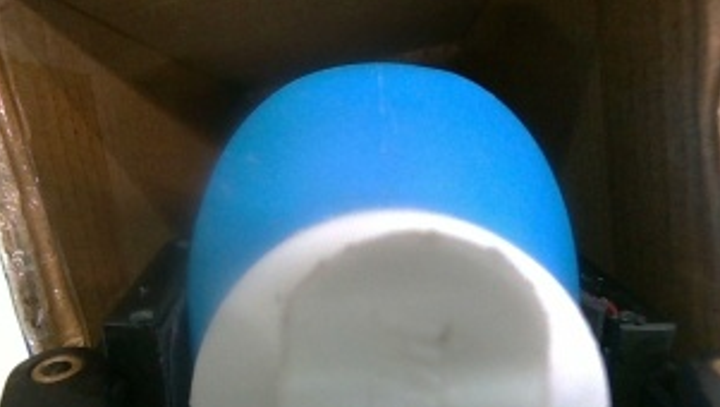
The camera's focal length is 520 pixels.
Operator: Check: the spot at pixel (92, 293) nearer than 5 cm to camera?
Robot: No
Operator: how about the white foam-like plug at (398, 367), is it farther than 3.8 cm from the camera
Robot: Yes
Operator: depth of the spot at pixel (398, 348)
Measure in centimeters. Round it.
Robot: The camera is 6 cm from the spot at pixel (398, 348).
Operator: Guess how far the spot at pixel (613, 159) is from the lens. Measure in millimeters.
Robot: That's 83 mm.
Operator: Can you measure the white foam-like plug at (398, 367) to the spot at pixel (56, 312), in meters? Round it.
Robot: Roughly 0.04 m in a straight line.
